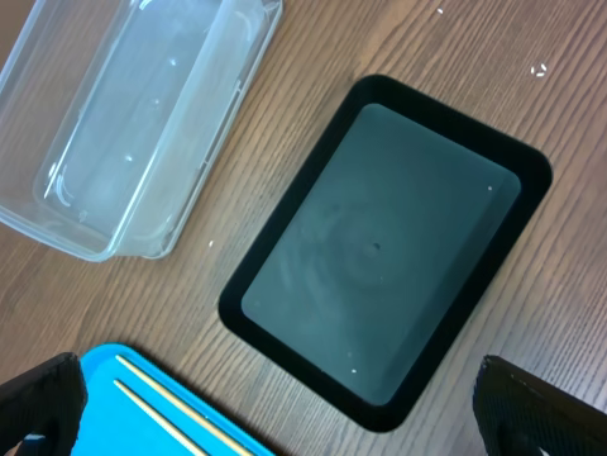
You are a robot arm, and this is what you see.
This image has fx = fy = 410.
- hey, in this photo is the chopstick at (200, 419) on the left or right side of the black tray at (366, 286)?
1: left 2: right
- 1
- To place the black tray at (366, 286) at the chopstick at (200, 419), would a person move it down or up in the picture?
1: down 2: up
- 1
